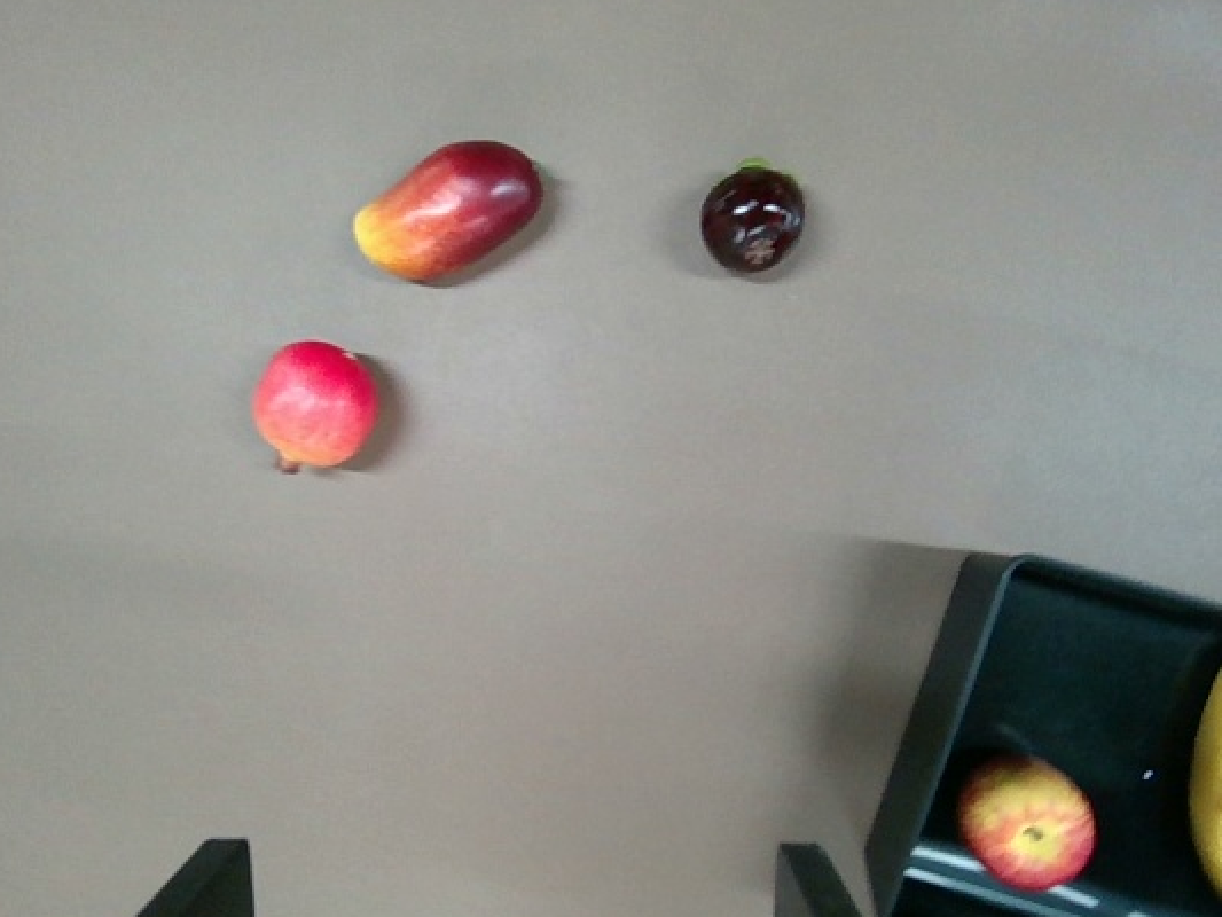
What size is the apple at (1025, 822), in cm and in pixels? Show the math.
True span ≈ 7.1 cm
Endpoints: (984, 864), (1070, 778)
Apparent span = sqrt((1070 - 984)^2 + (864 - 778)^2) = 122 px
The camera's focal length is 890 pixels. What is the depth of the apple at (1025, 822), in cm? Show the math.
Distance = focal length * true span / apparent span = 890 * 7.1 / 122 = 51.8 cm
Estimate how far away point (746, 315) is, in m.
0.566
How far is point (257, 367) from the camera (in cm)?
61.9
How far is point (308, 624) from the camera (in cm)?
63.6
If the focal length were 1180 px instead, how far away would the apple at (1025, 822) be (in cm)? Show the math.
Distance = focal length * true span / apparent span = 1180 * 7.1 / 122 = 68.7 cm
